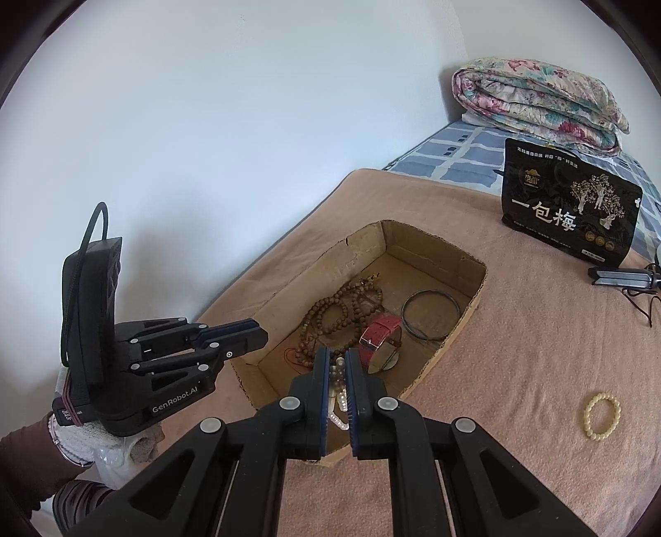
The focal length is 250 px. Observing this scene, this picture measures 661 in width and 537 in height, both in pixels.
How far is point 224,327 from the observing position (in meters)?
0.191

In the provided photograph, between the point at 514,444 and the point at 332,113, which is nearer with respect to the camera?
the point at 514,444

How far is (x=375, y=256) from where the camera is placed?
0.359m

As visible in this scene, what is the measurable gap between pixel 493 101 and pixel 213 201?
0.985 meters

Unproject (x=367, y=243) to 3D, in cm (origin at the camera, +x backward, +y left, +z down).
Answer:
(-34.2, -4.7, -5.9)

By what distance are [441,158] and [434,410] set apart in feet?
2.082

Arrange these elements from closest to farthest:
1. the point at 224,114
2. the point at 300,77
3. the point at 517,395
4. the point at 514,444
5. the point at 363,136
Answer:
the point at 514,444, the point at 517,395, the point at 224,114, the point at 300,77, the point at 363,136

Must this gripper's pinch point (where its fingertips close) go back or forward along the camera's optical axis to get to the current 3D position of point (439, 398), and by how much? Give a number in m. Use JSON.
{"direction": "forward", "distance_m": 0.090}

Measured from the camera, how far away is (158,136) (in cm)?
25.4

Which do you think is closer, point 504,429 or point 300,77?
point 504,429

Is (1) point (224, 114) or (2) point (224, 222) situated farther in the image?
(2) point (224, 222)

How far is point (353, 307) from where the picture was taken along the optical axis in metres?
0.313

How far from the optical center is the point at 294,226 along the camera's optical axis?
503mm

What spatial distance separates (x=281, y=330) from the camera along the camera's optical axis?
1.005 feet

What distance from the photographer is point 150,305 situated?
0.344 m

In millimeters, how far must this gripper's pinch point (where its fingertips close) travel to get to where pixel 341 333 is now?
171

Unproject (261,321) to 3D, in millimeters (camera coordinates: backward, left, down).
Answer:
(-286, 82, 39)

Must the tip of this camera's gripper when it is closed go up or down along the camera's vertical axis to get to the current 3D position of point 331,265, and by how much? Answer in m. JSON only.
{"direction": "up", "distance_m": 0.064}

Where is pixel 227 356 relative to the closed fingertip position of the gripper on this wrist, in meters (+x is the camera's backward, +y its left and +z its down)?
(-0.044, 0.080, 0.015)

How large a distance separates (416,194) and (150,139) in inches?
18.56

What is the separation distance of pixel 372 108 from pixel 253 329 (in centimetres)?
60.5

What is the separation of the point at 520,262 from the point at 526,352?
141mm

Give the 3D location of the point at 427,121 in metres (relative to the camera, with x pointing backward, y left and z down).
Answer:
(-0.708, -0.332, -0.579)

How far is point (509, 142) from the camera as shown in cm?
25.1

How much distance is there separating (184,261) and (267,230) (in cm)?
16.9

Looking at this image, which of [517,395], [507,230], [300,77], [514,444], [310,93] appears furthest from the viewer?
[310,93]

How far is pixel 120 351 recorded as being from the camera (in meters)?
0.133
